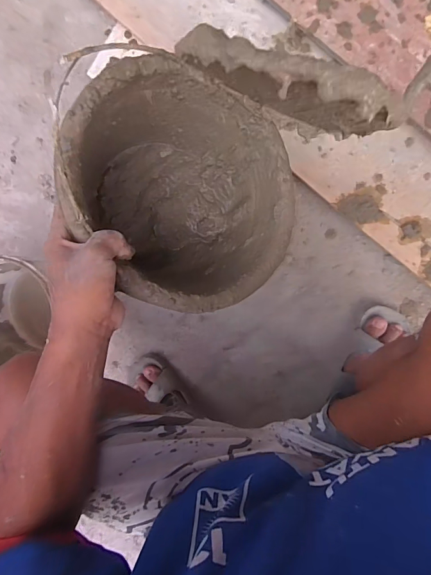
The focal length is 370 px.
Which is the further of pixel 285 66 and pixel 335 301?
pixel 335 301

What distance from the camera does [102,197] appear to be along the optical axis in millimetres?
463

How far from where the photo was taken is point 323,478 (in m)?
0.317

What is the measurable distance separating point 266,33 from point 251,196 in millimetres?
246

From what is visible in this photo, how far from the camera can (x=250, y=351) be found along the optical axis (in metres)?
0.695

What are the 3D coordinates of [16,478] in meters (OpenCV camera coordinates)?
(-0.161, 0.155, 0.302)

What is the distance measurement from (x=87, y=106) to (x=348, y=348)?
526mm

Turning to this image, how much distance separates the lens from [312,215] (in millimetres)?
616

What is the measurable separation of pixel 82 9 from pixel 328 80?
57.7cm

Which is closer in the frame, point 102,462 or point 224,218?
point 102,462

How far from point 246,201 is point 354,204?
0.178m

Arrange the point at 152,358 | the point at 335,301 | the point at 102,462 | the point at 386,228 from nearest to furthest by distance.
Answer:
the point at 102,462 < the point at 386,228 < the point at 335,301 < the point at 152,358

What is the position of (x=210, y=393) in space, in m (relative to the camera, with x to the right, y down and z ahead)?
(-0.011, 0.204, 0.718)

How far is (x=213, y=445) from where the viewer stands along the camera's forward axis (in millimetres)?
451

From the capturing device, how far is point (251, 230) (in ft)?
1.529

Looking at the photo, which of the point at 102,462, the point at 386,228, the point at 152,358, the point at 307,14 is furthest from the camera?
the point at 152,358

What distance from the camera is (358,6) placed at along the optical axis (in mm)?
467

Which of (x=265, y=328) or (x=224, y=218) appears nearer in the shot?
(x=224, y=218)

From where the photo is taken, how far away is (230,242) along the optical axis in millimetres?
481

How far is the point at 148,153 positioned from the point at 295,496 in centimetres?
41.6

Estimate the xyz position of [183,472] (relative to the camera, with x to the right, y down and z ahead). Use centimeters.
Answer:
(-3.6, 21.0, 42.1)

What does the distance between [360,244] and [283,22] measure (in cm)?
34.2

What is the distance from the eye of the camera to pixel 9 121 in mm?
695
